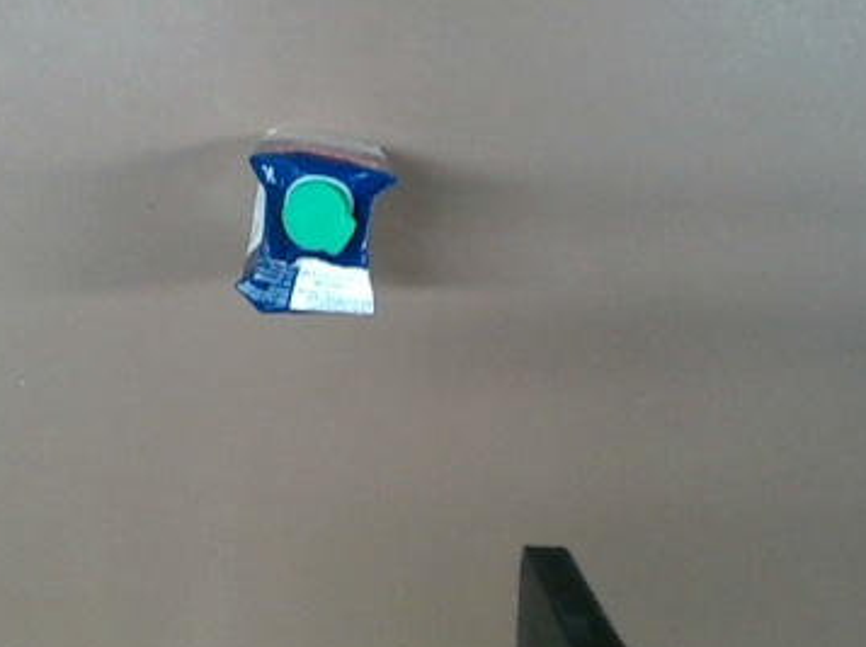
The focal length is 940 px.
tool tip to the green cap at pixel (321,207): 28 centimeters.
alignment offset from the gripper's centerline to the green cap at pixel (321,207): Right 2 centimeters, then up 6 centimeters.
